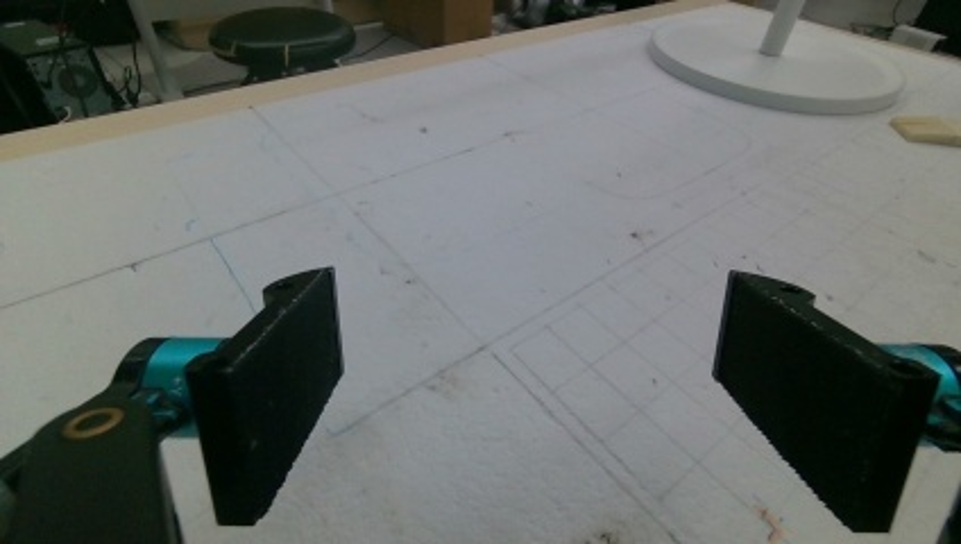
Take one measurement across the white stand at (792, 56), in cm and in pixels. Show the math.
True span ≈ 20.8 cm
Edges: (651, 56), (873, 56)
Span in pixels = 873 - 651 = 222 px
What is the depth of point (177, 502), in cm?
12.8
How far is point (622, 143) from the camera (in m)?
0.318
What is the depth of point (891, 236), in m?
0.256
